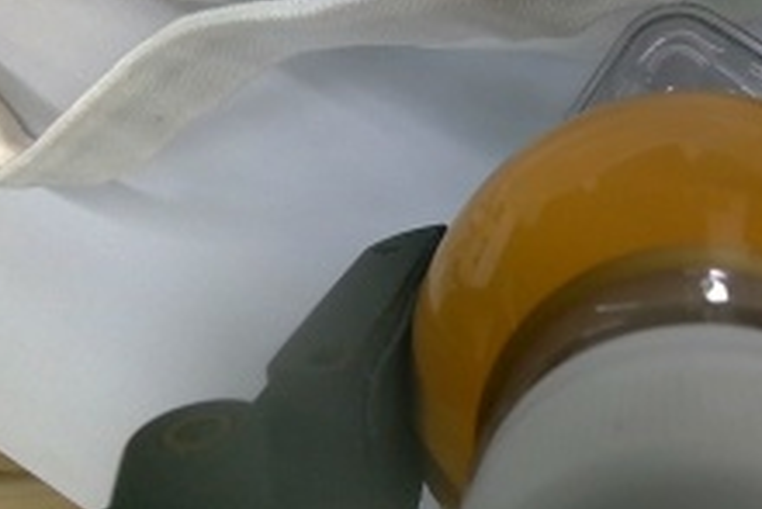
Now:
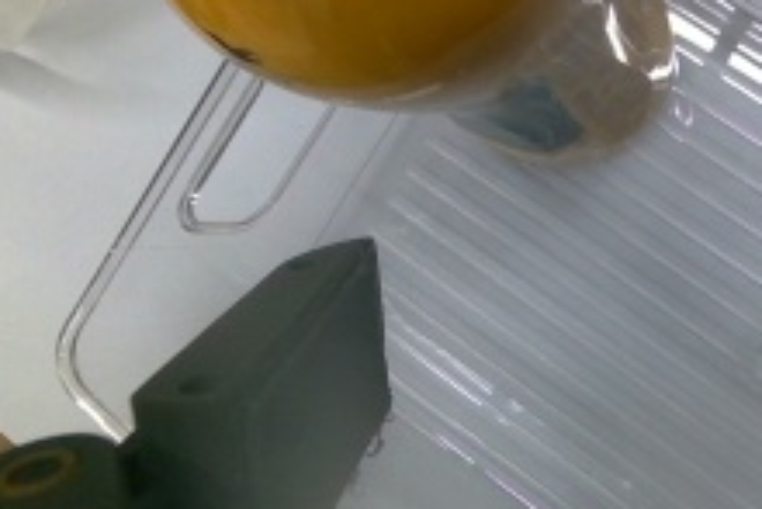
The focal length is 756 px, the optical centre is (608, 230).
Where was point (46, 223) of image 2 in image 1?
[134, 335]
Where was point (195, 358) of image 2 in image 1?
on the gripper
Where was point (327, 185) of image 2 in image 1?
hidden
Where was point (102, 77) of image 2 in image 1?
[179, 195]
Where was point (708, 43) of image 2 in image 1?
out of view
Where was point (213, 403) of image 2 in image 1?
on the gripper
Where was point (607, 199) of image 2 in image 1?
hidden
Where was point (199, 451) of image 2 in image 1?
on the gripper
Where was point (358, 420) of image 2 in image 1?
on the gripper
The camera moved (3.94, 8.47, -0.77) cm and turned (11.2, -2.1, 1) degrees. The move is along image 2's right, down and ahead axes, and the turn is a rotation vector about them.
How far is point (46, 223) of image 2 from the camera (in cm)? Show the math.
Same point in image 1: (134, 335)
Lens distortion: small
Corrected for the turn = (134, 335) rotated by (-11.2, 2.1, -1) degrees = (153, 496)
Parallax in y = 496 - 223 = 273 px
Pixels from centre = 496 - 230 = 266 px
Depth = (focal length * move down - pixels from centre * move ahead) / parallax = (756 * 8.47 - 266 * (-0.77)) / 273 = (6403.32 - (-204.82)) / 273 = 6608.14 / 273 = 24.2 cm
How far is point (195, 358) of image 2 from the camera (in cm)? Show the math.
Same point in image 1: it moves with the camera, so can't triangulate
Depth by eye ~ 7.1 cm
